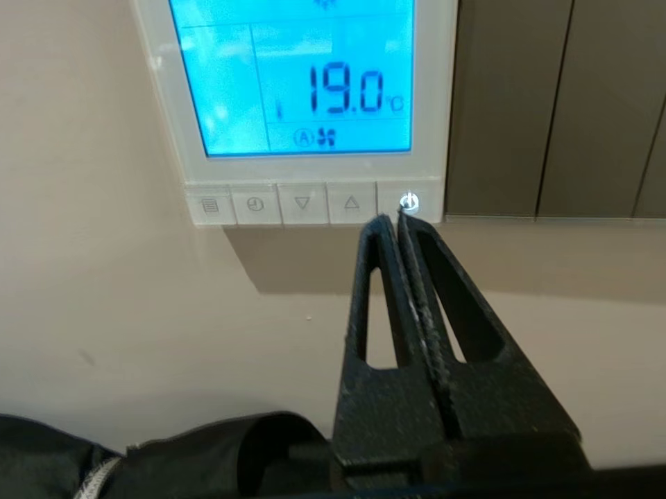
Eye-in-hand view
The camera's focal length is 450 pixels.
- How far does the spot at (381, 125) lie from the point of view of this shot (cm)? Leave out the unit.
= 13.0
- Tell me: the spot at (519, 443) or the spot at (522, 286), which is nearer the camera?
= spot at (519, 443)
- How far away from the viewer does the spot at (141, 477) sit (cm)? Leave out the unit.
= 20.0
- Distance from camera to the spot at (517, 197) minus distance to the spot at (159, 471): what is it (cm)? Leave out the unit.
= -5.8
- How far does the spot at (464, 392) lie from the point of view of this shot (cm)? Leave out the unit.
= 7.4
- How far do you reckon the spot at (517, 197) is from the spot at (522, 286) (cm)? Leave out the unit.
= 5.3
